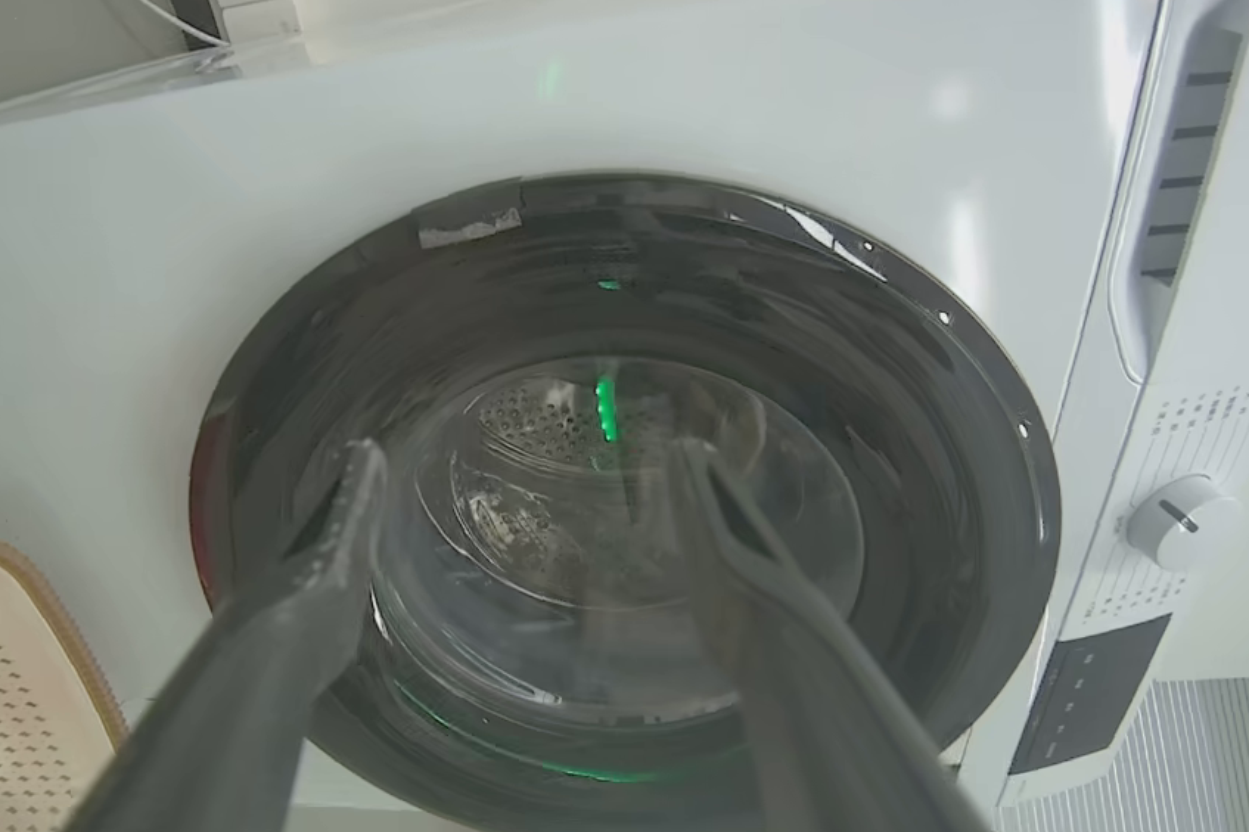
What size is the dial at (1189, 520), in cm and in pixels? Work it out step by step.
True size ≈ 5.7 cm
Endpoints: (1156, 563), (1217, 485)
Size in pixels = sqrt((1217 - 1156)^2 + (563 - 485)^2) = 99 px
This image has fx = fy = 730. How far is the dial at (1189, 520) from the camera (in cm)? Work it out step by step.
Depth = focal length * true size / size in pixels = 730 * 5.7 / 99 = 42.0 cm
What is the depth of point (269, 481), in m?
0.410
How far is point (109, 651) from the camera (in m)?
0.592
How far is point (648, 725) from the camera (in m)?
0.530
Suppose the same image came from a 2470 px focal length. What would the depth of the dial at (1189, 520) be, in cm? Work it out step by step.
Depth = focal length * true size / size in pixels = 2470 * 5.7 / 99 = 142.2 cm
